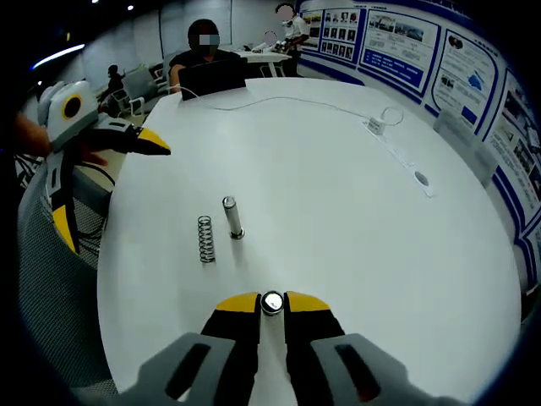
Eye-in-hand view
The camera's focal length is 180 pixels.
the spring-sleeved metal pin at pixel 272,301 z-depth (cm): 11
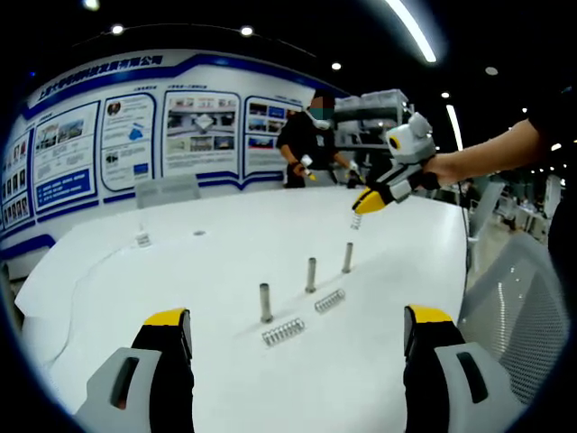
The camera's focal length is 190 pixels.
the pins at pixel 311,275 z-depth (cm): 28
